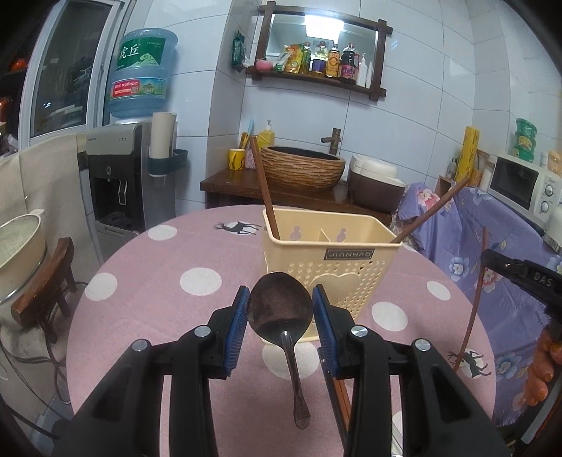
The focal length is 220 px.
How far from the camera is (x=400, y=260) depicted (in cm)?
47.6

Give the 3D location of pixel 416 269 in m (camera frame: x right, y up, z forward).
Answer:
(0.329, -0.082, 0.450)

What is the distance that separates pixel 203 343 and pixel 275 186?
82.4cm

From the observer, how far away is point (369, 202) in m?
0.761

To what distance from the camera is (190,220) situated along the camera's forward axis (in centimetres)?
50.6

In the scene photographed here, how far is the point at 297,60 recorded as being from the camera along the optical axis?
2.743 ft

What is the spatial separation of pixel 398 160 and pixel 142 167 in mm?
1295

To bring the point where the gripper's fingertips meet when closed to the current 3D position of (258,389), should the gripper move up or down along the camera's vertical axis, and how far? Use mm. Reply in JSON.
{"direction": "down", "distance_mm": 131}

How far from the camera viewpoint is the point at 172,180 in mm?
865

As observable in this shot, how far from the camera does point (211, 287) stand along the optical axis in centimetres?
32.1

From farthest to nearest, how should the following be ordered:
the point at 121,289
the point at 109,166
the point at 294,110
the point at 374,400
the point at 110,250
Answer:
the point at 294,110, the point at 110,250, the point at 109,166, the point at 121,289, the point at 374,400

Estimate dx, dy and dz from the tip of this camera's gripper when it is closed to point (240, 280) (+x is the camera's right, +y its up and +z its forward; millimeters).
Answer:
(-67, -38, 218)

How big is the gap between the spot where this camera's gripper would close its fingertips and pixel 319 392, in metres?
0.160

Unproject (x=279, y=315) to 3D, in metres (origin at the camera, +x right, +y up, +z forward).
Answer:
(-0.001, -0.041, 0.107)

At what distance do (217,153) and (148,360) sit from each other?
39.25 inches

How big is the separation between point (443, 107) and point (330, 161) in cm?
96.0

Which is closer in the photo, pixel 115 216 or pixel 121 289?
pixel 121 289

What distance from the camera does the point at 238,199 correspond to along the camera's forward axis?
2.853ft

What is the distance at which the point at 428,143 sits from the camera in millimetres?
1002

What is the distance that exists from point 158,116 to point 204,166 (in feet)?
1.064

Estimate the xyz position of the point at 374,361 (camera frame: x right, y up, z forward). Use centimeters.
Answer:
(2.9, -4.0, 5.5)

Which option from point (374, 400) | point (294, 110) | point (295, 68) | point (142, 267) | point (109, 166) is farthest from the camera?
point (294, 110)

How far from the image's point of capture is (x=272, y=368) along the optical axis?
8.51 inches

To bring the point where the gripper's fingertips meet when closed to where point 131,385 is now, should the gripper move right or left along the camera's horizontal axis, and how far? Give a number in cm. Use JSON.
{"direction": "left", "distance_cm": 4.4}

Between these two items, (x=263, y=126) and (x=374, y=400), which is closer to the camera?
(x=374, y=400)

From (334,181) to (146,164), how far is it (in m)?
0.747

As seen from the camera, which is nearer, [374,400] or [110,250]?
[374,400]
